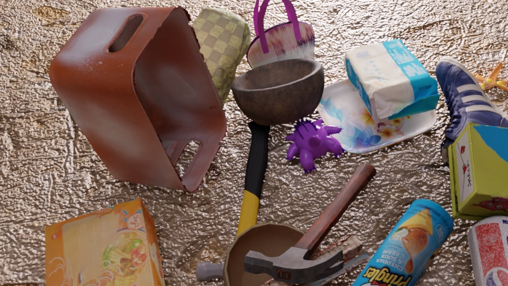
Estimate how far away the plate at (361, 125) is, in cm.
100.1
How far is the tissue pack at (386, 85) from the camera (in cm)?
97.8
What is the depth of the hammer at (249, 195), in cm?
90.9
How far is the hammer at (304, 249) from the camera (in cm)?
80.0
